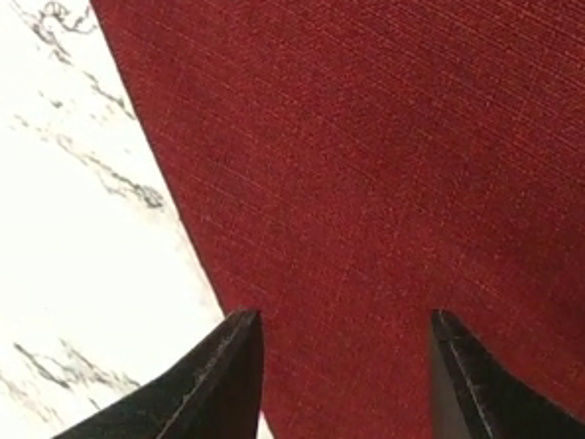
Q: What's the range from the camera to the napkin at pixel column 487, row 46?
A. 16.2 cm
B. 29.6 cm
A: A. 16.2 cm
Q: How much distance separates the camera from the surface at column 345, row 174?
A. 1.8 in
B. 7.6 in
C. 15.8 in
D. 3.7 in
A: B. 7.6 in
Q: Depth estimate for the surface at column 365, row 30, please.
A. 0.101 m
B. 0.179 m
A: B. 0.179 m
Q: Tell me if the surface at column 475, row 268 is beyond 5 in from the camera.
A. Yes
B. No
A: A. Yes
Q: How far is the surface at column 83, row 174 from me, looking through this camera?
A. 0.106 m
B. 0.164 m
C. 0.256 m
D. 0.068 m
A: C. 0.256 m
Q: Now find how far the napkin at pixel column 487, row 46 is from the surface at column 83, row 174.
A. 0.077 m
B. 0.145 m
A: B. 0.145 m
